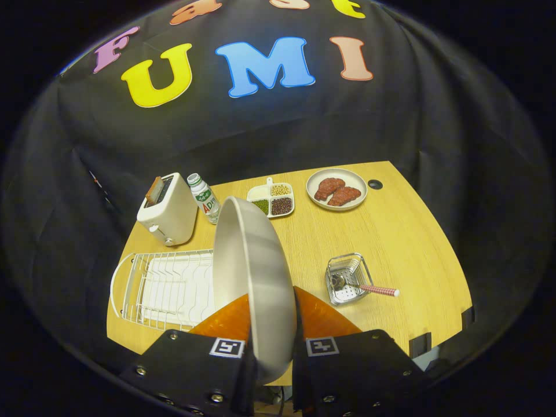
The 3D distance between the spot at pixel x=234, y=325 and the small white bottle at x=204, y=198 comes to 47.0 centimeters.
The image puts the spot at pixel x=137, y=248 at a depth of 57.1 centimeters.
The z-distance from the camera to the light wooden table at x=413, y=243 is 42.4 centimeters.
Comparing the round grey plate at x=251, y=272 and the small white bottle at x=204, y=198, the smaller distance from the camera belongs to the round grey plate.
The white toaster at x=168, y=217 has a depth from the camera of 46.3 centimeters.
